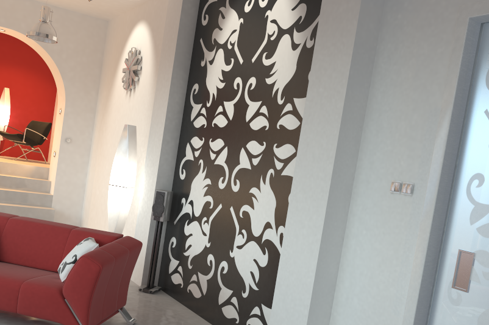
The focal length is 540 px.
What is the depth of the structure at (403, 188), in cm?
325.4
